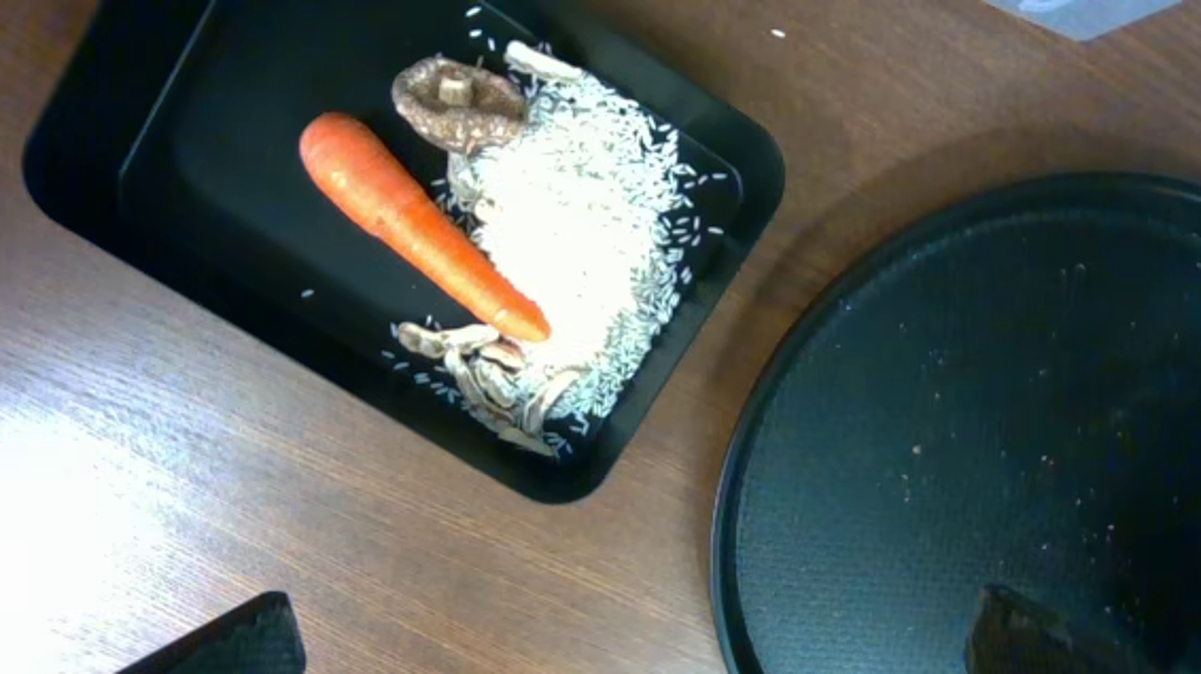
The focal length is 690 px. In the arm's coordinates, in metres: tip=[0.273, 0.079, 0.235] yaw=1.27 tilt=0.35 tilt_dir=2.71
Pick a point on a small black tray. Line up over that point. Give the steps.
Small black tray: at (109, 149)
Going straight down, the gripper lands at: (615, 401)
Offset right in the image: about -0.224 m
Offset up in the image: about 0.113 m
Image right, in the arm's axes = (cos(yaw), sin(yaw)) = (cos(1.27), sin(1.27)) = (0.296, 0.955)
Image up, in the arm's axes = (-sin(yaw), cos(yaw)) = (-0.955, 0.296)
Move = offset right * image right + offset up * image up = -0.224 * (0.296, 0.955) + 0.113 * (-0.955, 0.296) = (-0.174, -0.180) m
Goal = tip + move = (0.273, 0.079) + (-0.174, -0.180) = (0.099, -0.101) m
Distance to move = sqrt((-0.174)^2 + (-0.180)^2) = 0.250 m
Lined up before moving (within 0.02 m)? 0.250 >= 0.02, so no
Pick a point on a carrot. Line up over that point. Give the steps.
Carrot: at (416, 223)
Going straight down, the gripper lands at: (615, 401)
Offset right in the image: about -0.087 m
Offset up in the image: about 0.080 m
Image right, in the arm's axes = (cos(yaw), sin(yaw)) = (cos(1.27), sin(1.27)) = (0.296, 0.955)
Image up, in the arm's axes = (-sin(yaw), cos(yaw)) = (-0.955, 0.296)
Move = offset right * image right + offset up * image up = -0.087 * (0.296, 0.955) + 0.080 * (-0.955, 0.296) = (-0.102, -0.059) m
Goal = tip + move = (0.273, 0.079) + (-0.102, -0.059) = (0.171, 0.020) m
Distance to move = sqrt((-0.102)^2 + (-0.059)^2) = 0.118 m
Lined up before moving (within 0.02 m)? 0.118 >= 0.02, so no
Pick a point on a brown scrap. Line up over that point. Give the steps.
Brown scrap: at (455, 96)
Going straight down, the gripper lands at: (615, 401)
Offset right in the image: about -0.070 m
Offset up in the image: about 0.134 m
Image right, in the arm's axes = (cos(yaw), sin(yaw)) = (cos(1.27), sin(1.27)) = (0.296, 0.955)
Image up, in the arm's axes = (-sin(yaw), cos(yaw)) = (-0.955, 0.296)
Move = offset right * image right + offset up * image up = -0.070 * (0.296, 0.955) + 0.134 * (-0.955, 0.296) = (-0.149, -0.027) m
Goal = tip + move = (0.273, 0.079) + (-0.149, -0.027) = (0.124, 0.052) m
Distance to move = sqrt((-0.149)^2 + (-0.027)^2) = 0.151 m
Lined up before moving (within 0.02 m)? 0.151 >= 0.02, so no
